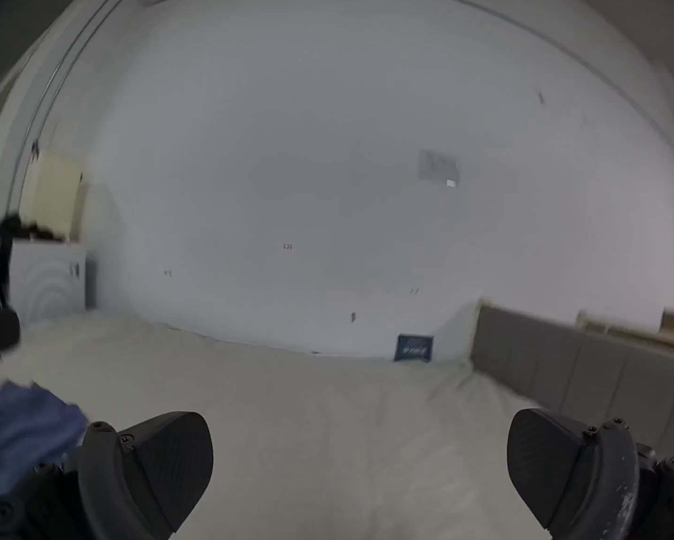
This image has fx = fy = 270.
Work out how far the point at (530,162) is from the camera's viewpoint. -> 119.0 centimetres
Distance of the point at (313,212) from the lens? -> 120.1 centimetres
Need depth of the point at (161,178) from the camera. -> 121.0 centimetres
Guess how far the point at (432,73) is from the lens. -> 119.9 centimetres
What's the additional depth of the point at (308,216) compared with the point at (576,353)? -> 74.2 centimetres
